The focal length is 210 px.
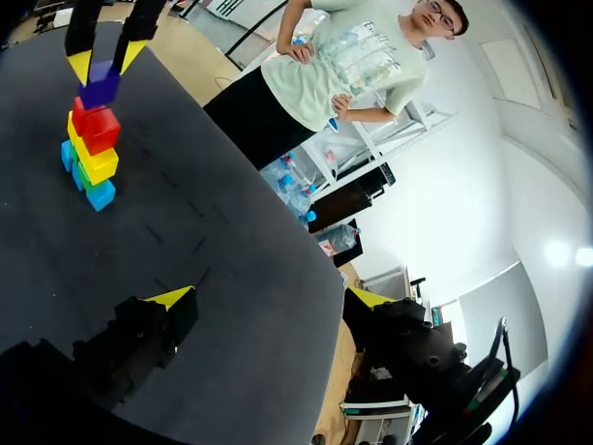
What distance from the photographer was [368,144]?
51.91 inches

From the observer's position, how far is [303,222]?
127.2 cm

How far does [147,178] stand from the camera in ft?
0.783

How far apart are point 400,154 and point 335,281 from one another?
165.5cm

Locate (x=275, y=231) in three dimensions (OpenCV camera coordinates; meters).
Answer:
(-0.045, 0.020, 0.437)

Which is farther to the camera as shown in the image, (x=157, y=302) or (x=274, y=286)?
(x=274, y=286)

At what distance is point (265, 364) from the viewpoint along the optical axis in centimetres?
27.4

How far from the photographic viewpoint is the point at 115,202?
18.7cm

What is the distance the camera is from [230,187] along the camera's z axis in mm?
381

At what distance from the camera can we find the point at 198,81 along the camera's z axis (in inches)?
63.61

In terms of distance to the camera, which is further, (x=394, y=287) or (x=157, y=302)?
(x=394, y=287)

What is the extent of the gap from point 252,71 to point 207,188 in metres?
0.517

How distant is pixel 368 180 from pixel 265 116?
1.401m

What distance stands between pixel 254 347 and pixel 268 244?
20.2 centimetres

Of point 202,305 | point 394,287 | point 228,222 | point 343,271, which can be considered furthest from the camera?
point 394,287

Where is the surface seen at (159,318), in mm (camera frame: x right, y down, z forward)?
(-50, 36, 57)

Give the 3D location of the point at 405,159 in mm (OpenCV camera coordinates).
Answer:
(1063, -597, 1702)

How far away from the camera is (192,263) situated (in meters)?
0.257

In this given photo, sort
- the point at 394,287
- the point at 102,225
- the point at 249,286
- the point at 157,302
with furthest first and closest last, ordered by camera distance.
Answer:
the point at 394,287
the point at 249,286
the point at 102,225
the point at 157,302

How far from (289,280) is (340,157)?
1.655 metres

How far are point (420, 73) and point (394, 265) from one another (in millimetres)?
2243

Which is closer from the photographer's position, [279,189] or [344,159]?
[279,189]

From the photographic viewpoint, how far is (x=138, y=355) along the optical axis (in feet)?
0.128
